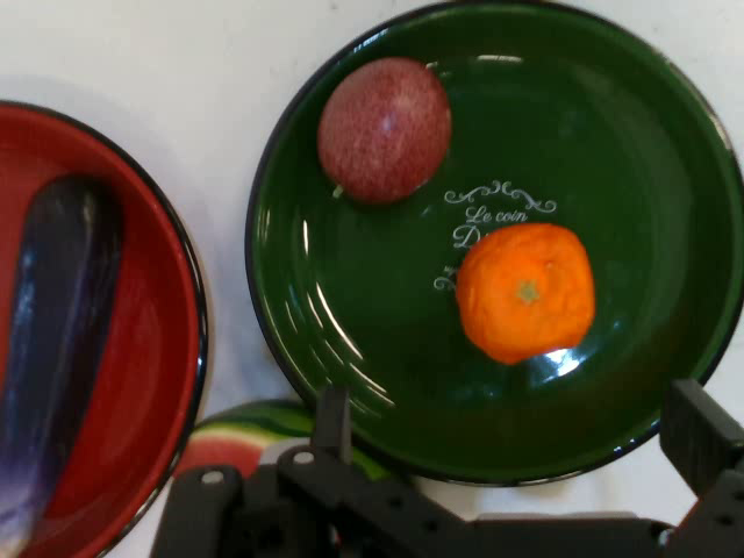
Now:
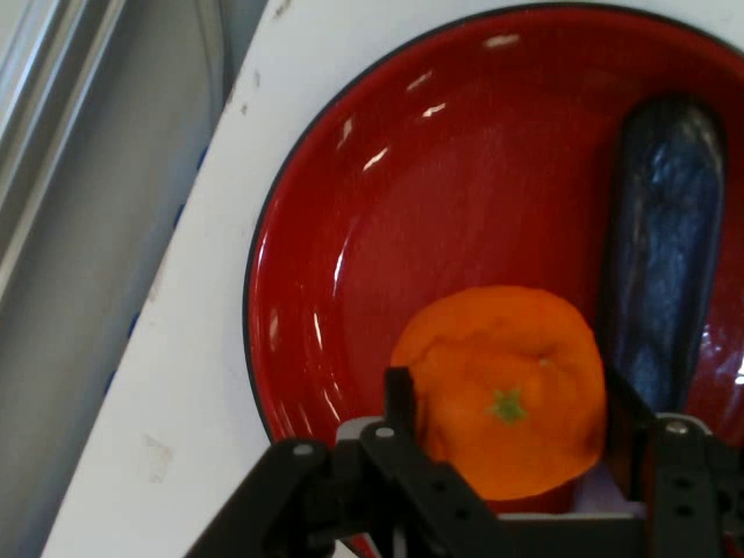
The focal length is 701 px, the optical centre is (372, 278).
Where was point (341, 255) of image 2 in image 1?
out of view
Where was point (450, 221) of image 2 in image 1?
out of view
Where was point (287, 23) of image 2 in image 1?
out of view
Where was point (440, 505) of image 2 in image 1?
on the gripper
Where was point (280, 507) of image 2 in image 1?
on the gripper
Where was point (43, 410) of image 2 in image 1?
out of view
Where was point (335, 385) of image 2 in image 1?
out of view
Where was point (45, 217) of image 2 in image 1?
out of view
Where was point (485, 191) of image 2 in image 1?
out of view
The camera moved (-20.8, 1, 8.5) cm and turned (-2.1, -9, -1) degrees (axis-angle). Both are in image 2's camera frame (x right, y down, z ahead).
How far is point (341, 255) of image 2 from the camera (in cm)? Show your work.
Same point in image 1: out of view, so can't triangulate
Depth by eye ≈ 33.2 cm
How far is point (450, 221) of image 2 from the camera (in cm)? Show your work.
Same point in image 1: out of view, so can't triangulate
Depth by eye ≈ 32.1 cm
